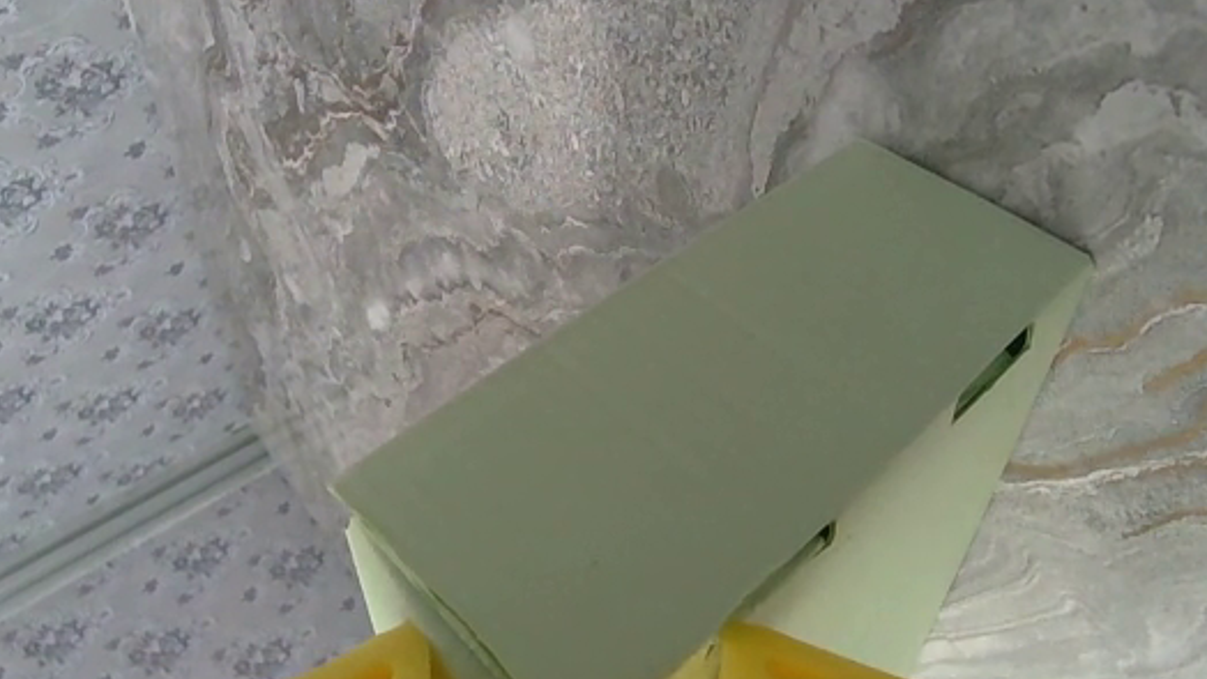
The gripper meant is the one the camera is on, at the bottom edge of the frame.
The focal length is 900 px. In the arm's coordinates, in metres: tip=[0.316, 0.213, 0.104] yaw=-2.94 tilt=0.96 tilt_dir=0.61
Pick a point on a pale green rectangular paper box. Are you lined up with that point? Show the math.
Pale green rectangular paper box: at (710, 452)
Going straight down, the gripper lands at: (987, 368)
Error right in the picture ≈ -0.006 m
Error up in the picture ≈ 0.014 m, ignoring height (the point only appears below the landing spot because of the viewpoint)
Picture right, in the arm's axes = (cos(yaw), sin(yaw)) = (cos(-2.94), sin(-2.94)) = (-0.980, -0.200)
Picture up, in the arm's axes = (-sin(yaw), cos(yaw)) = (0.200, -0.980)
Move = error right * picture right + error up * picture up = -0.006 * (-0.980, -0.200) + 0.014 * (0.200, -0.980) = (0.009, -0.013) m
Target = tip + move = (0.316, 0.213) + (0.009, -0.013) = (0.325, 0.200) m
Distance to move = sqrt(0.009^2 + (-0.013)^2) = 0.016 m
Lined up (within 0.02 m)? 0.016 < 0.02, so yes
